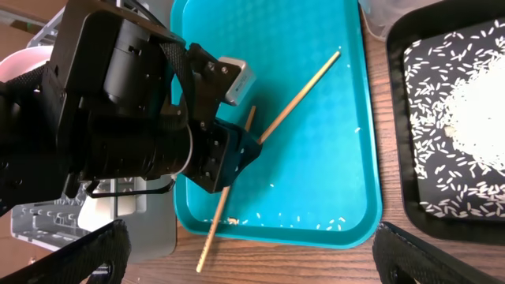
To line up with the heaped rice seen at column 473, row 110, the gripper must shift right.
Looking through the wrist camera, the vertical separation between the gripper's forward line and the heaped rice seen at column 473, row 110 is 0.5 cm up.
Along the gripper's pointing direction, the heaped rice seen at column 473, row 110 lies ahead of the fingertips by 13.6 cm.
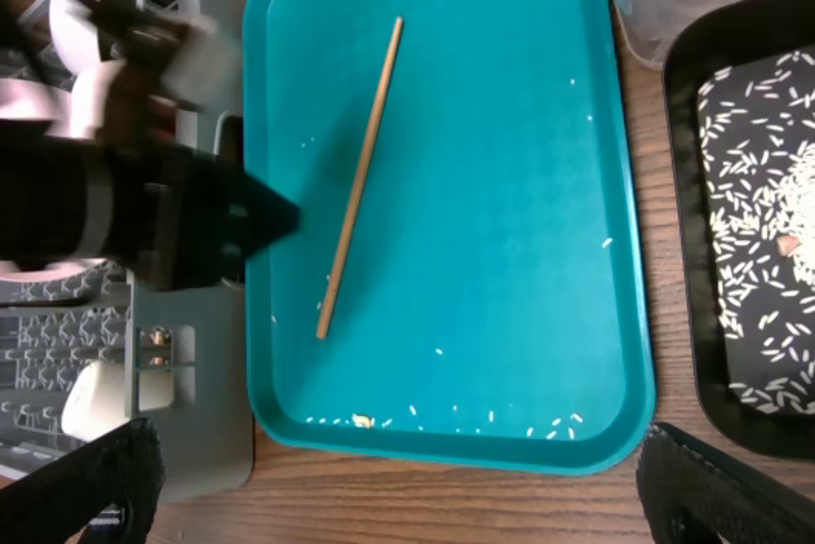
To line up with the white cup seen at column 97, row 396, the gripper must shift left.
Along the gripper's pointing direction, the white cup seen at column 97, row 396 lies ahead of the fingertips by 21.7 cm.
